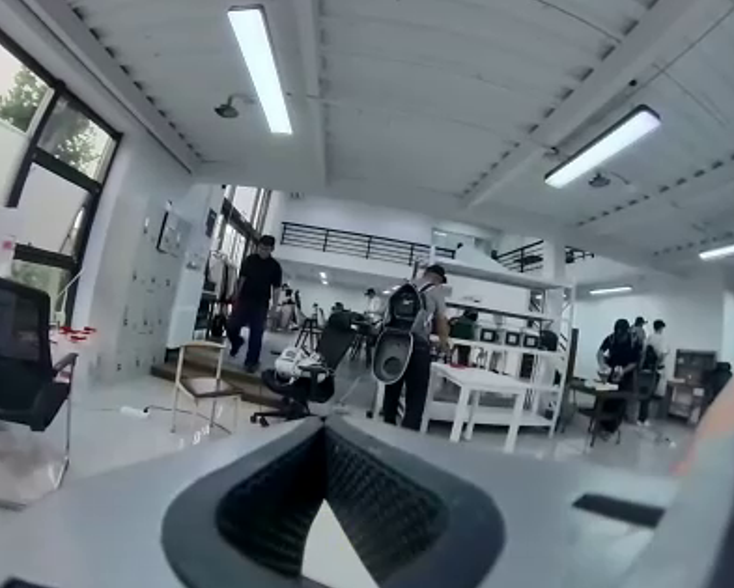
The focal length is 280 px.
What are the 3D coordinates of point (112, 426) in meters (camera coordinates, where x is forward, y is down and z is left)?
(1.400, 0.984, 1.733)

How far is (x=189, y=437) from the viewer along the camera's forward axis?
1674 mm

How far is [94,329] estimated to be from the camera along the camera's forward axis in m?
1.92

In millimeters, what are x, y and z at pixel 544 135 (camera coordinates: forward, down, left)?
(2107, -1324, -1577)

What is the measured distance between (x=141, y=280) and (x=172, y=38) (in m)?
2.21

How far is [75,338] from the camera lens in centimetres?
150.0

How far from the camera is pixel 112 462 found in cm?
109.9

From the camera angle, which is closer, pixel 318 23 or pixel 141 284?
pixel 318 23

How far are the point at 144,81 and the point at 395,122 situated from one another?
244.5 centimetres

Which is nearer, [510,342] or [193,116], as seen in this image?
[193,116]

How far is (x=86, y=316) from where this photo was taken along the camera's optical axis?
195.1 cm

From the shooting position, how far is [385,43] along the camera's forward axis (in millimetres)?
1557

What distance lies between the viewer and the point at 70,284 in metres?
1.81

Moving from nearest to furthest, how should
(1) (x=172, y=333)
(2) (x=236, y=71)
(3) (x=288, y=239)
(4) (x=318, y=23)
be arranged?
1. (4) (x=318, y=23)
2. (2) (x=236, y=71)
3. (1) (x=172, y=333)
4. (3) (x=288, y=239)

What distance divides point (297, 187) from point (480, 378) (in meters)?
2.99

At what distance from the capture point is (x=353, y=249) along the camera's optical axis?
4.35 m

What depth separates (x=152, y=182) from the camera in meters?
2.51

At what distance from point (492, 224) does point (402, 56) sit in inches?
101.35

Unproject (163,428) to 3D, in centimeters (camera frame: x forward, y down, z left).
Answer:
(164.6, 103.5, 145.9)

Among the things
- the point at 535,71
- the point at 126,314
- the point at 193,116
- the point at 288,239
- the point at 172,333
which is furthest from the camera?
the point at 288,239

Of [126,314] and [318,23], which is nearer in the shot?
[318,23]

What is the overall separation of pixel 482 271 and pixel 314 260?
7.863 feet

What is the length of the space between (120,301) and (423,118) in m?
3.28
